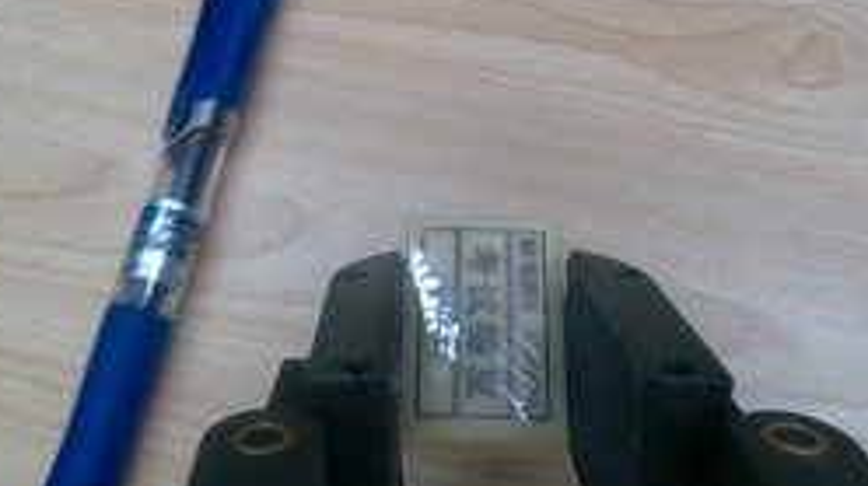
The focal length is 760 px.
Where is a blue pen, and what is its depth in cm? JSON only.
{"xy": [176, 218], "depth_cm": 13.8}
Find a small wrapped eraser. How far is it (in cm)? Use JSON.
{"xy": [481, 333], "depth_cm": 10.3}
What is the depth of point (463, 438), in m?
0.097
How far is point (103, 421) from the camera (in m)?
0.124
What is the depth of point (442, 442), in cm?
9.7
